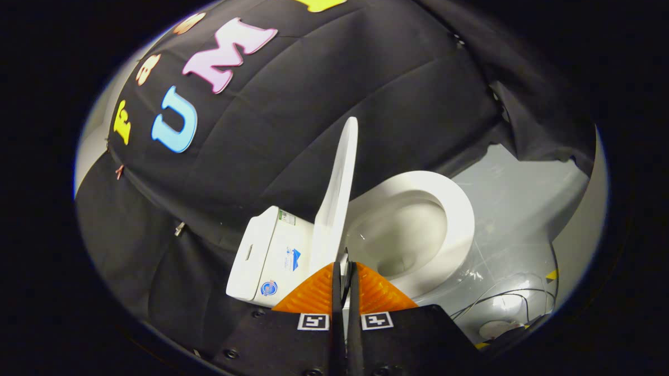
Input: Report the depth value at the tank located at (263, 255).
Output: The depth is 451 mm.
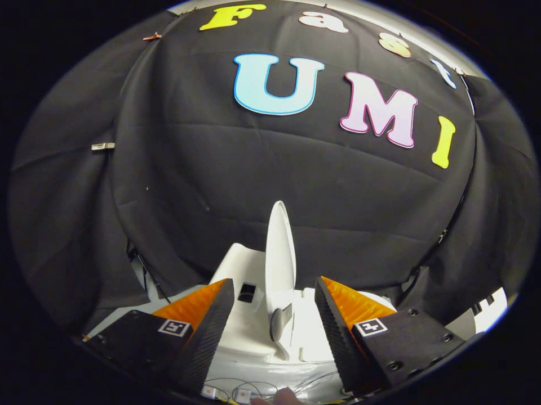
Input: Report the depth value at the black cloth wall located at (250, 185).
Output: The depth is 684 mm.
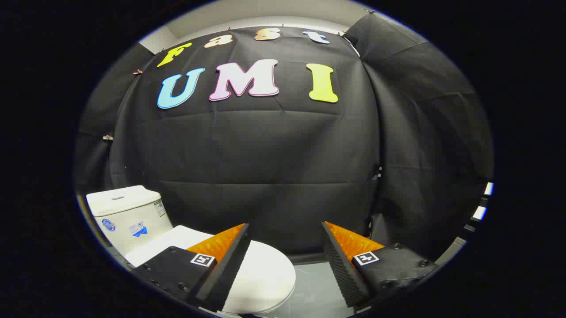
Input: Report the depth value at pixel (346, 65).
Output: The depth is 673 mm.
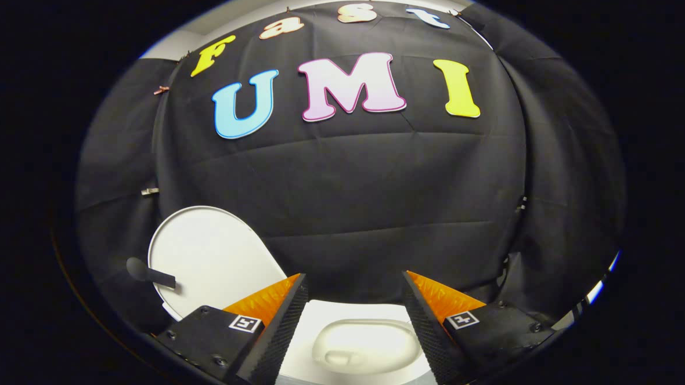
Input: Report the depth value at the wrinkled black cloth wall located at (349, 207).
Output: The depth is 673 mm.
